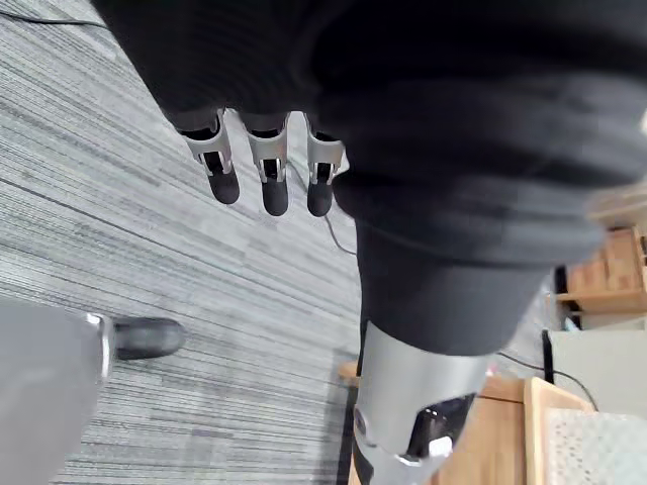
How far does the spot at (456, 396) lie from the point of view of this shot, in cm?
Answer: 6.9 cm.
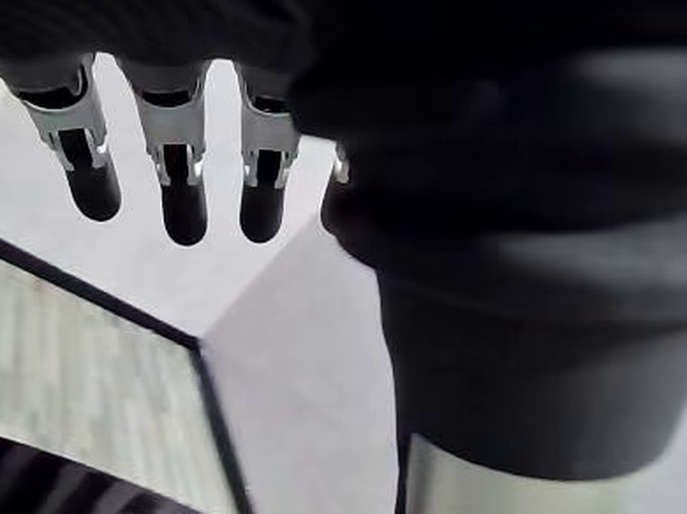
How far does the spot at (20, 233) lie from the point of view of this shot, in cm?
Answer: 126.0 cm.
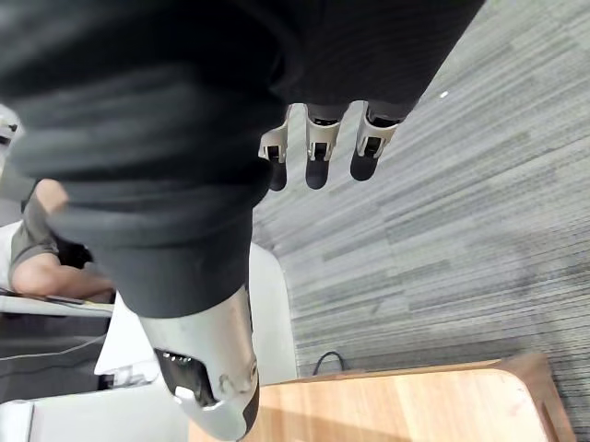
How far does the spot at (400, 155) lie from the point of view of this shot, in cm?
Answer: 77.8 cm.
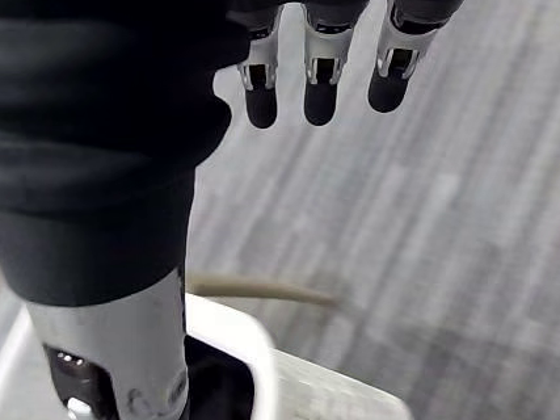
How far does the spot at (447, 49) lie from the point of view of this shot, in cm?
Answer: 80.4 cm.
